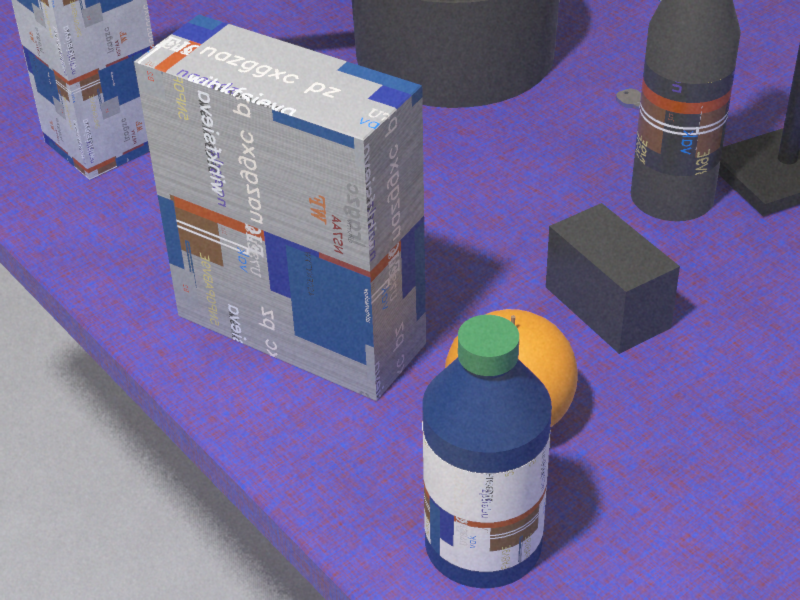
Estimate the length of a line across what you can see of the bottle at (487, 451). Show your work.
Physical size ≈ 6.4 cm
Edge pixels: (423, 451), (548, 451)
Apparent size = 548 - 423 = 125 px
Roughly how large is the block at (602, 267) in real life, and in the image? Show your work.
Physical size ≈ 10.1 cm
Edge pixels: (554, 224), (669, 328)
Apparent size = √((669 - 554)² + (328 - 224)²) = 155 px
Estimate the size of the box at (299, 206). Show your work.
Physical size ≈ 16.8 cm
Edge pixels: (160, 209), (423, 205)
Apparent size = √((423 - 160)² + (209 - 205)²) = 263 px
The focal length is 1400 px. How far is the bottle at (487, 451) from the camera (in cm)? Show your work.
Distance from the camera = focal length × physical size / apparent size = 1400 × 6.4 / 125 = 71.7 cm
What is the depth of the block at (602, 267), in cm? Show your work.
Distance from the camera = focal length × physical size / apparent size = 1400 × 10.1 / 155 = 91.2 cm
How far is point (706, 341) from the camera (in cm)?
90.3
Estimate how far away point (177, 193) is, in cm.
85.3
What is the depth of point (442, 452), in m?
0.703
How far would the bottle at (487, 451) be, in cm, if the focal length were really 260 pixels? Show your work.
Distance from the camera = focal length × physical size / apparent size = 260 × 6.4 / 125 = 13.3 cm
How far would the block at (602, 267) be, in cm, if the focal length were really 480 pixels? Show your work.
Distance from the camera = focal length × physical size / apparent size = 480 × 10.1 / 155 = 31.3 cm
